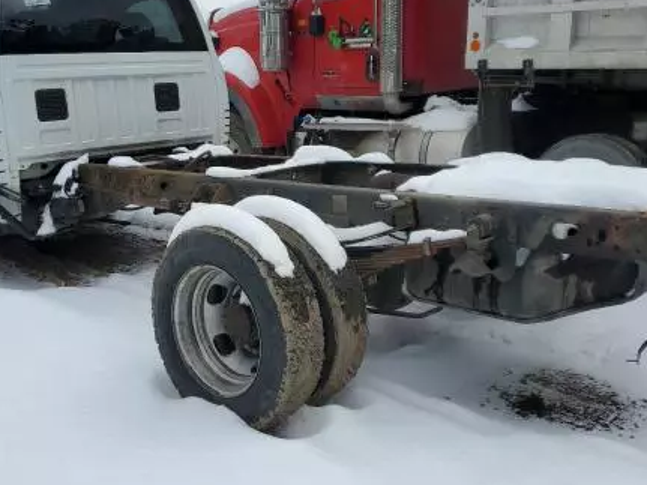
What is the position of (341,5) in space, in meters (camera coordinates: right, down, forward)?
(0.17, -2.31, 7.70)

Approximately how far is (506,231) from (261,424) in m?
1.14

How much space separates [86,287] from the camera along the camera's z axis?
5004mm

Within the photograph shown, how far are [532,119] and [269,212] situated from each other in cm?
402

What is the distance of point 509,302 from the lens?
3131 millimetres

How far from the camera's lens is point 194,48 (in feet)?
19.4

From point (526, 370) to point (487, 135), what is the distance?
9.85ft

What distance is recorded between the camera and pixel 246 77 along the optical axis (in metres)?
8.45

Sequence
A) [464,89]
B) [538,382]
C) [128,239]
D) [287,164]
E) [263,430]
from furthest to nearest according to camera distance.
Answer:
[464,89] → [128,239] → [287,164] → [538,382] → [263,430]

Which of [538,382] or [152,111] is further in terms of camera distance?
[152,111]

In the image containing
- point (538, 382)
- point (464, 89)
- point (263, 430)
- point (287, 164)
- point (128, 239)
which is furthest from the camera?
point (464, 89)

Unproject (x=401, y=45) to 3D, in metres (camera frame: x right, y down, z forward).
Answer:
(0.72, -1.82, 7.36)

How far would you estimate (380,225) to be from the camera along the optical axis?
3.34m

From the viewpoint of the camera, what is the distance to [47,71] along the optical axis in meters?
4.92

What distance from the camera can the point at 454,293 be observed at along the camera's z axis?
3265 millimetres

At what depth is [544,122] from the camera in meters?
6.60

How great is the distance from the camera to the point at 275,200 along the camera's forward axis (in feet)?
10.7

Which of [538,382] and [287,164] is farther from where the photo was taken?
[287,164]

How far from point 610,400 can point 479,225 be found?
1197 millimetres

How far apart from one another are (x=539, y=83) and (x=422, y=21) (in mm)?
1880

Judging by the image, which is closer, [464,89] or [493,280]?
[493,280]

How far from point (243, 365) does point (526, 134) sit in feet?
13.8

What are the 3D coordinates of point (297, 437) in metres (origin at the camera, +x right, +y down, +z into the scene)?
(-0.10, 0.74, 3.01)
